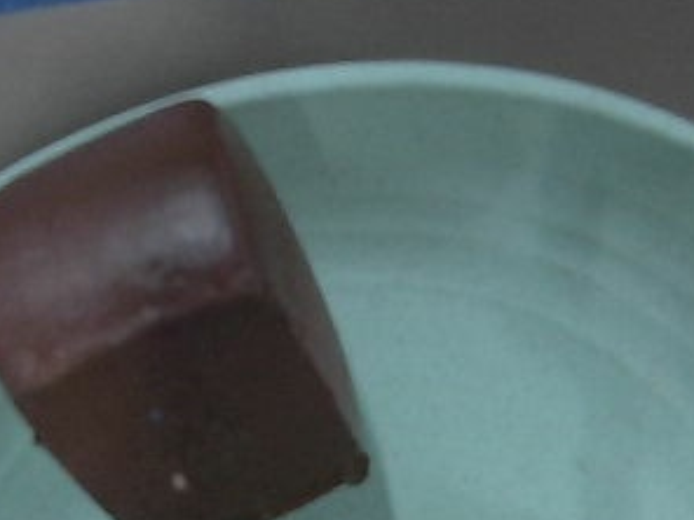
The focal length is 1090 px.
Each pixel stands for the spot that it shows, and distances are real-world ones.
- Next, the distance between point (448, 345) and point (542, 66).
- About 4.5 centimetres
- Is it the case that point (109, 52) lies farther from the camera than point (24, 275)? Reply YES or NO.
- YES
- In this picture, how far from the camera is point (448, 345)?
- About 16.8 centimetres
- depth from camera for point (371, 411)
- About 16.7 centimetres
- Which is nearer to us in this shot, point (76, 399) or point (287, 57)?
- Point (76, 399)
